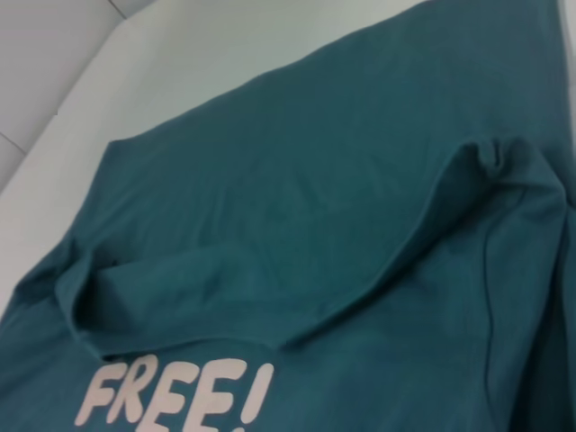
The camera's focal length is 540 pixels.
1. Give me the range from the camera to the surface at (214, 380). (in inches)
Approx. 13.7 inches
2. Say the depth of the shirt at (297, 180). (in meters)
Approx. 0.430 meters
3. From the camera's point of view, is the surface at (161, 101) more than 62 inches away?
No
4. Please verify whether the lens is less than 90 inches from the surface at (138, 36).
Yes
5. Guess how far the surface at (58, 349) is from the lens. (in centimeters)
Approx. 47.9 centimeters
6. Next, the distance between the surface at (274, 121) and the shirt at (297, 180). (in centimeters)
Approx. 10.2 centimeters
